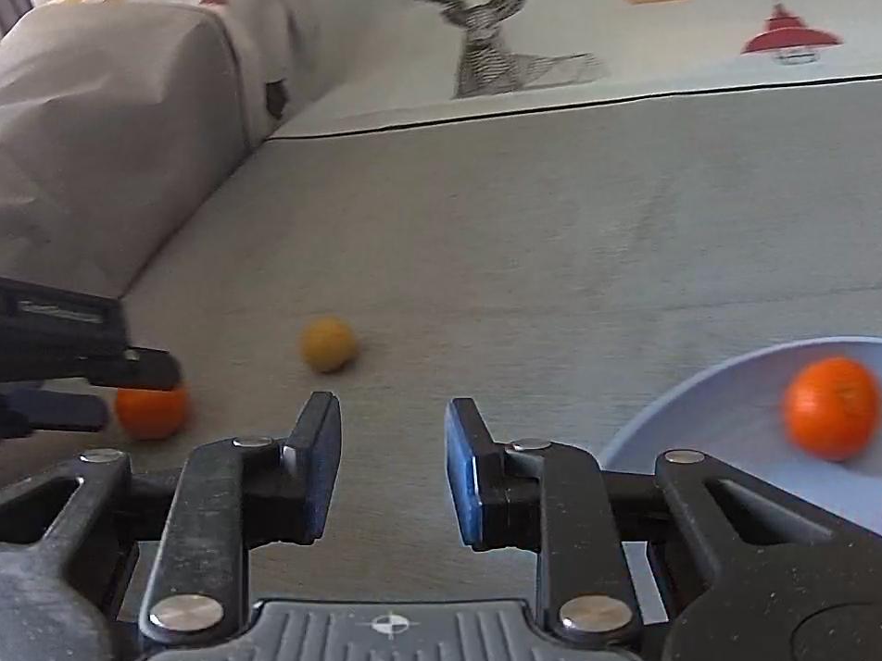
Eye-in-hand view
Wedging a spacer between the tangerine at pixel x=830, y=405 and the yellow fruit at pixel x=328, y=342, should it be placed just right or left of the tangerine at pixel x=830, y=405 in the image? left
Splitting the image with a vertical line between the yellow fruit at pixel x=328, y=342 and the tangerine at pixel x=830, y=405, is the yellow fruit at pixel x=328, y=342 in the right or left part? left
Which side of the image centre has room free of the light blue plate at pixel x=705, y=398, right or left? left
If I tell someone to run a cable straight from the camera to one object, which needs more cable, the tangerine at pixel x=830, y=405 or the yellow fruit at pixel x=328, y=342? the yellow fruit
